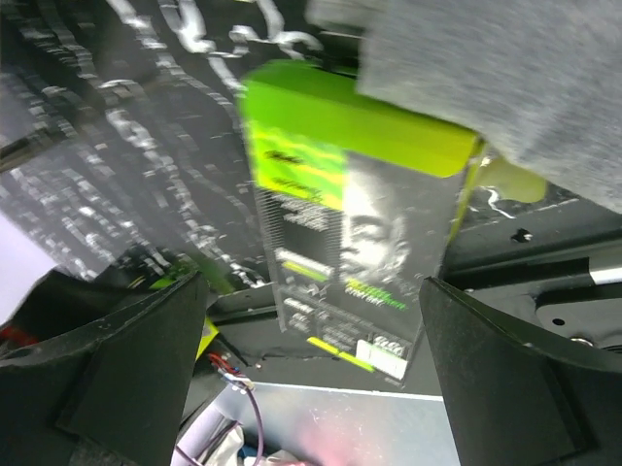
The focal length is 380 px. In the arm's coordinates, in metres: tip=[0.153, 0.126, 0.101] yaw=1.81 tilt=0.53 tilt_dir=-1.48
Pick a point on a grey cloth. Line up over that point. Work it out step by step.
Grey cloth: pixel (526, 72)
Spot straight below the gripper: (356, 222)
Gap right in the image ≈ 0.045 m
Gap up in the image ≈ 0.072 m
Image right, in the arm's axes = (cos(yaw), sin(yaw)) = (cos(1.81), sin(1.81)) = (-0.237, 0.972)
Image up, in the arm's axes = (-sin(yaw), cos(yaw)) = (-0.972, -0.237)
Move = gap right × image right + gap up × image up = 0.045 × (-0.237, 0.972) + 0.072 × (-0.972, -0.237) = (-0.081, 0.027) m
Goal = tip + move = (0.153, 0.126) + (-0.081, 0.027) = (0.072, 0.153) m
Distance to move = √((-0.081)² + 0.027²) = 0.085 m
Lined up before the move (within 0.02 m)? 0.085 ≥ 0.02, so no
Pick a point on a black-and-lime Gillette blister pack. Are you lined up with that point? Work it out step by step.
Black-and-lime Gillette blister pack: pixel (362, 179)
Spot straight below the gripper: (356, 222)
Gap right in the image ≈ 0.001 m
Gap up in the image ≈ 0.025 m
Image right, in the arm's axes = (cos(yaw), sin(yaw)) = (cos(1.81), sin(1.81)) = (-0.237, 0.972)
Image up, in the arm's axes = (-sin(yaw), cos(yaw)) = (-0.972, -0.237)
Move = gap right × image right + gap up × image up = 0.001 × (-0.237, 0.972) + 0.025 × (-0.972, -0.237) = (-0.025, -0.005) m
Goal = tip + move = (0.153, 0.126) + (-0.025, -0.005) = (0.128, 0.121) m
Distance to move = √((-0.025)² + (-0.005)²) = 0.025 m
Lined up (within 0.02 m)? 0.025 ≥ 0.02, so no
